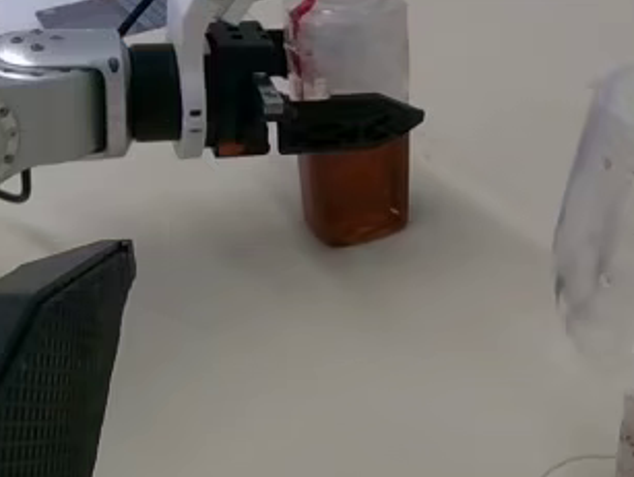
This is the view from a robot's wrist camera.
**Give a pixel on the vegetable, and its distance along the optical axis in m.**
No vegetable visible

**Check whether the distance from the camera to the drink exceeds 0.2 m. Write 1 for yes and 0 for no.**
1

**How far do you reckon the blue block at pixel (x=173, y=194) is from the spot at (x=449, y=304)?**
No blue block in view

